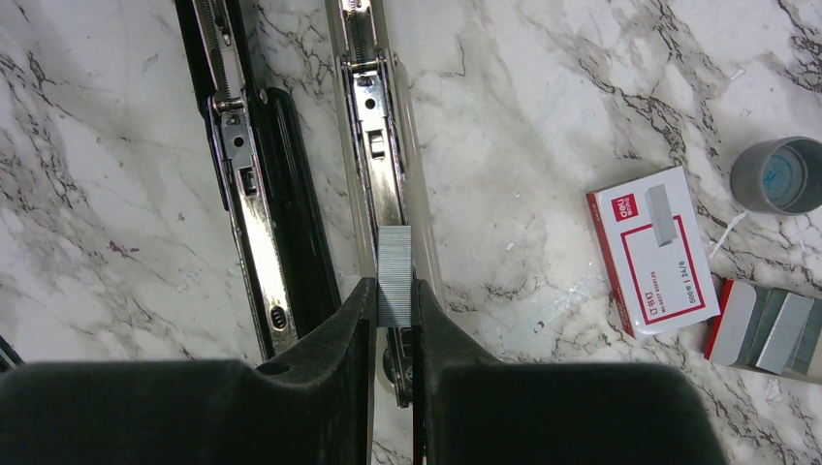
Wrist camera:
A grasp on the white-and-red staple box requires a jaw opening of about 4.1 cm.
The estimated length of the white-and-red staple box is 6.8 cm.
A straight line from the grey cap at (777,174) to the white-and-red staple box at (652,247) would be 6.1 cm long.
